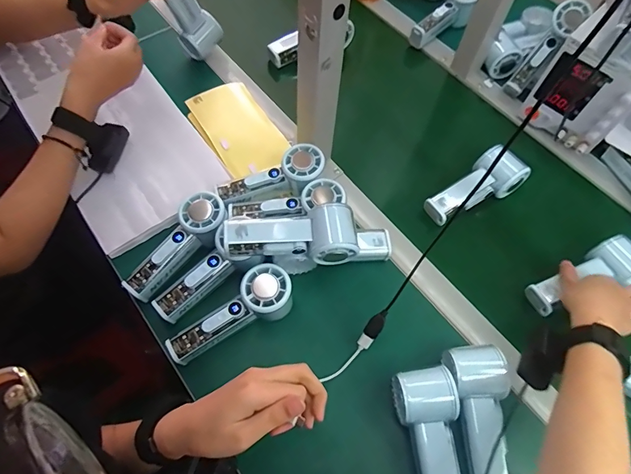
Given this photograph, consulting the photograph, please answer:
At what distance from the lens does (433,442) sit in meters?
0.41

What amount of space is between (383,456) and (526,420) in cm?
16.6

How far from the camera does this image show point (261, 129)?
2.238 ft

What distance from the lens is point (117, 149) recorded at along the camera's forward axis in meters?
0.56

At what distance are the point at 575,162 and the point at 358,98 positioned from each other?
2.538 ft

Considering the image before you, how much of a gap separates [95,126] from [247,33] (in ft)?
1.99

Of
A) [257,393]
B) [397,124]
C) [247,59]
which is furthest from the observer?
[397,124]

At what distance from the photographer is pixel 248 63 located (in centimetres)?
106.7

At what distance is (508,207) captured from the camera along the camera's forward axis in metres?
0.73

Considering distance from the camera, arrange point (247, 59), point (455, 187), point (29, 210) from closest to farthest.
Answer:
point (29, 210)
point (455, 187)
point (247, 59)

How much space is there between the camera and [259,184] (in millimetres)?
540

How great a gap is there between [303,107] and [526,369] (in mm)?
395

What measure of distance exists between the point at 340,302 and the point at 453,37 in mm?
588

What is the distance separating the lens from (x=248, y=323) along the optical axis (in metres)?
0.48

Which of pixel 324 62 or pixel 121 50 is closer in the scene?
pixel 324 62

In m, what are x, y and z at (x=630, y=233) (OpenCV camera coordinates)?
(0.483, -0.006, 0.612)

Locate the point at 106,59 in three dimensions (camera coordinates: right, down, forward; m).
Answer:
(-0.276, -0.235, 0.528)

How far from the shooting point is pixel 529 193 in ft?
2.31

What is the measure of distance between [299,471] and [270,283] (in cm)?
20.6

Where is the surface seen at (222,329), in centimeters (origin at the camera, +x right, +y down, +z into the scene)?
(-10.7, 10.6, 45.5)

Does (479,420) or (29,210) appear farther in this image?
(29,210)

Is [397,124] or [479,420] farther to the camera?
[397,124]

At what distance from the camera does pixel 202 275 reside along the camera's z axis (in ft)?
1.55
